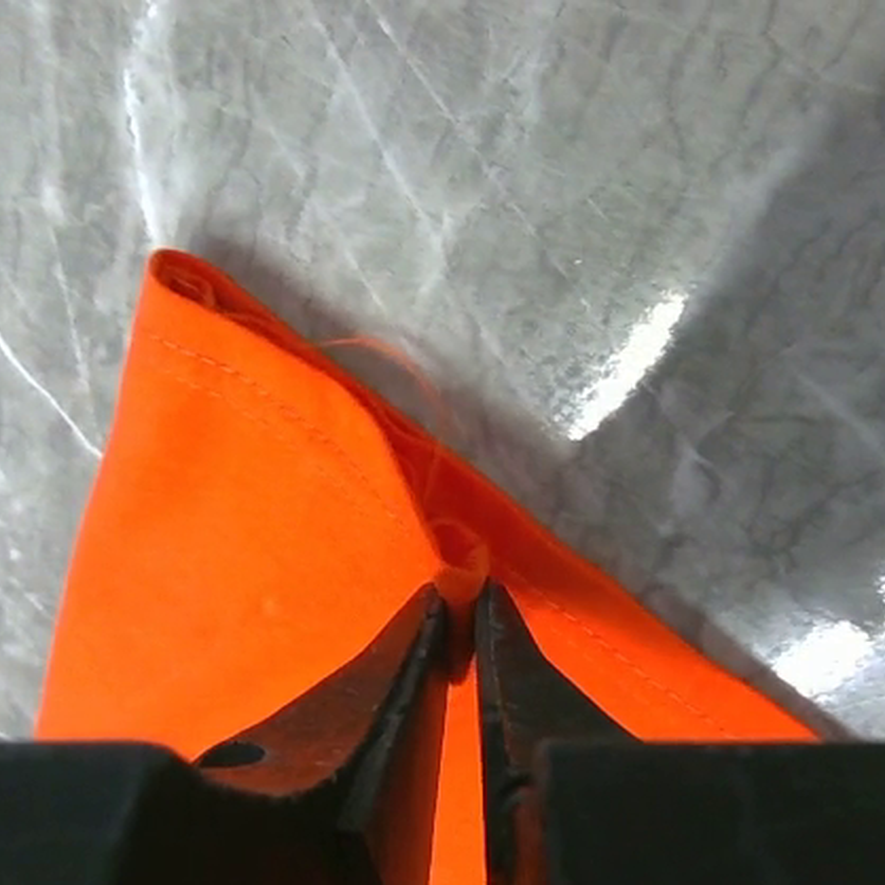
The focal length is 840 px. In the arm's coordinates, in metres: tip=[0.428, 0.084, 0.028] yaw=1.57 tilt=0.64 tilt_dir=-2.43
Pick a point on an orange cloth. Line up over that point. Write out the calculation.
Orange cloth: pixel (269, 509)
Spot straight below the gripper: (461, 607)
Error right in the image: about -0.049 m
Error up in the image: about 0.008 m
Image right, in the arm's axes = (cos(yaw), sin(yaw)) = (cos(1.57), sin(1.57)) = (0.001, 1.000)
Image up, in the arm's axes = (-sin(yaw), cos(yaw)) = (-1.000, 0.001)
Move = error right * image right + error up * image up = -0.049 * (0.001, 1.000) + 0.008 * (-1.000, 0.001) = (-0.008, -0.049) m
New position = tip + move = (0.428, 0.084) + (-0.008, -0.049) = (0.420, 0.035) m
Distance to move = sqrt((-0.008)^2 + (-0.049)^2) = 0.050 m
Lined up to begin with (within 0.02 m)? 0.050 >= 0.02, so no
